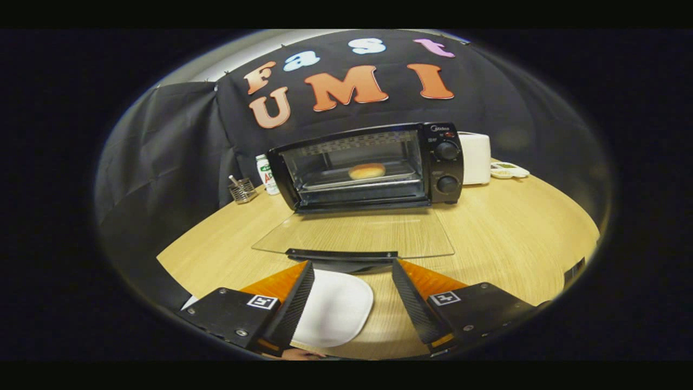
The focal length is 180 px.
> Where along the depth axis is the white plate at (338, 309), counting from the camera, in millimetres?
149 millimetres
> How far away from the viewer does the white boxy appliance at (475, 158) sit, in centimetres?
30.7 centimetres
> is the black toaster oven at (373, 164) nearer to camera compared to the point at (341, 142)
No
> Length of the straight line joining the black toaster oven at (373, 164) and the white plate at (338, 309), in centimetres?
29.8 centimetres
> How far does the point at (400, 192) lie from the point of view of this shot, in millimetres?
314 millimetres
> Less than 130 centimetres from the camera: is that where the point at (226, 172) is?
Yes
